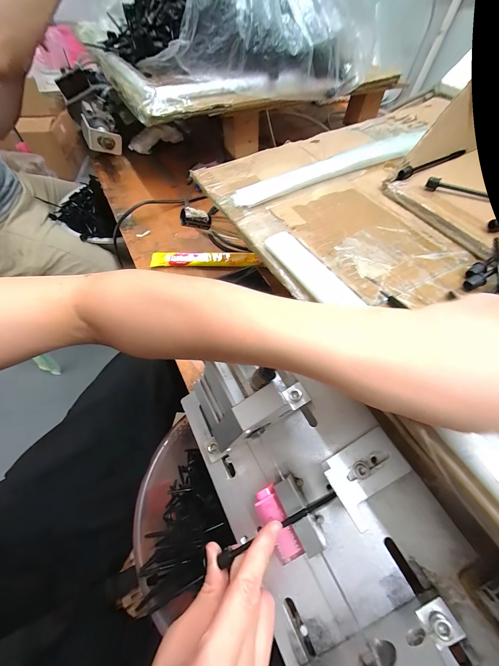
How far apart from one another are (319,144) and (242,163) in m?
0.12

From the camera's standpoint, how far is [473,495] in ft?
0.43

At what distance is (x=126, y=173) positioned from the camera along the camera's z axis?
0.57 meters

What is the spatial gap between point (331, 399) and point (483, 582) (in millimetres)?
144

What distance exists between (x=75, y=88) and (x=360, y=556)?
3.200 ft

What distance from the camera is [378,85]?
1.877 ft

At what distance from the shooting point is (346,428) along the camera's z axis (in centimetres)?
22.5

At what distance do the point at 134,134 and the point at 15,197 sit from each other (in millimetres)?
374

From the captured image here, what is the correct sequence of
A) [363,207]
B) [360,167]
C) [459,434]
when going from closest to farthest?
1. [459,434]
2. [363,207]
3. [360,167]

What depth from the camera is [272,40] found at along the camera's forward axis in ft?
1.36

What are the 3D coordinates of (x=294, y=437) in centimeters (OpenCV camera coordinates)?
(4.1, 9.7, 23.5)

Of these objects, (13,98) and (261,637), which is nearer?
(261,637)

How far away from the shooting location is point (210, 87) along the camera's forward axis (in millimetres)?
457

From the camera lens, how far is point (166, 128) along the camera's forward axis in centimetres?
58.8

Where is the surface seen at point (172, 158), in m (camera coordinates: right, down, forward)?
(-0.179, -0.405, 0.588)

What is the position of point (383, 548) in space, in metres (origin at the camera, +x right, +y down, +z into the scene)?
(0.101, 0.162, 0.190)

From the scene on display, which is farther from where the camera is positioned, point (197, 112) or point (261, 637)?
point (197, 112)

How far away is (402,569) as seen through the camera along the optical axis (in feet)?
0.60

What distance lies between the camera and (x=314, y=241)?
0.792ft

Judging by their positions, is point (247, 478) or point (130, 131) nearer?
point (247, 478)

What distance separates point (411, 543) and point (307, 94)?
696 millimetres

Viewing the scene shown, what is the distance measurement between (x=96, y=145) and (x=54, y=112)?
2.19 metres

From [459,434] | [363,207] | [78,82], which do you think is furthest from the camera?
[78,82]
